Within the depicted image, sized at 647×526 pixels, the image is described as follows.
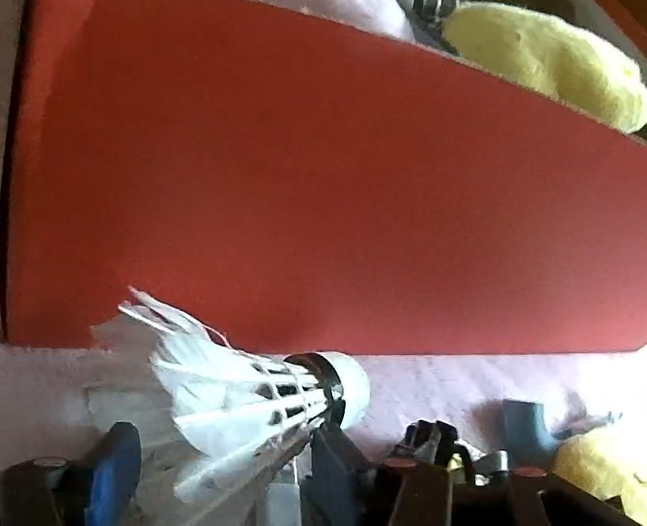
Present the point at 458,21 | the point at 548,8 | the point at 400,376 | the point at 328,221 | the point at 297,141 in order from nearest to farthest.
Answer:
the point at 297,141 → the point at 328,221 → the point at 400,376 → the point at 458,21 → the point at 548,8

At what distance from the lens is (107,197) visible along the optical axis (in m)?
0.12

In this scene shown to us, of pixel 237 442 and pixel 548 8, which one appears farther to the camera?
pixel 548 8

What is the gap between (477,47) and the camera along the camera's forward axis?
234 mm

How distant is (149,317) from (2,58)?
0.15 m

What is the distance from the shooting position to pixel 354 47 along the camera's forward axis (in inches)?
4.04

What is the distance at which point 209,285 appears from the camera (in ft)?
0.50

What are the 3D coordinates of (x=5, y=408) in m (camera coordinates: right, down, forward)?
(-0.087, 0.040, 0.143)

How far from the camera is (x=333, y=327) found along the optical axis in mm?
190

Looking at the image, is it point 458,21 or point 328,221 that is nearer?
point 328,221

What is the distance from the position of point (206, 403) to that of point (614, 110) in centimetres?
20.3

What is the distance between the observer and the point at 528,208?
0.525 feet

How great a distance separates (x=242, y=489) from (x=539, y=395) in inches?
6.18

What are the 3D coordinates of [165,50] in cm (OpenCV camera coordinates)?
(-2.5, -3.6, 9.1)

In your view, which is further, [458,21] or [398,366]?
[458,21]

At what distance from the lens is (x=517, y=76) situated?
0.734 feet

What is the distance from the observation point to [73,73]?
0.09 metres

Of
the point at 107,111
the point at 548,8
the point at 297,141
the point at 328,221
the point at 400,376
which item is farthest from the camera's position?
the point at 548,8

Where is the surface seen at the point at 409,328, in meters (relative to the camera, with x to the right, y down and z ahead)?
(0.030, 0.023, 0.205)

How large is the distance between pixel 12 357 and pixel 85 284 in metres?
0.04

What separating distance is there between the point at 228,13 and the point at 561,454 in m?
0.20

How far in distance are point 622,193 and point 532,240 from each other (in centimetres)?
3.3

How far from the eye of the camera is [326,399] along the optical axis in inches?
6.47
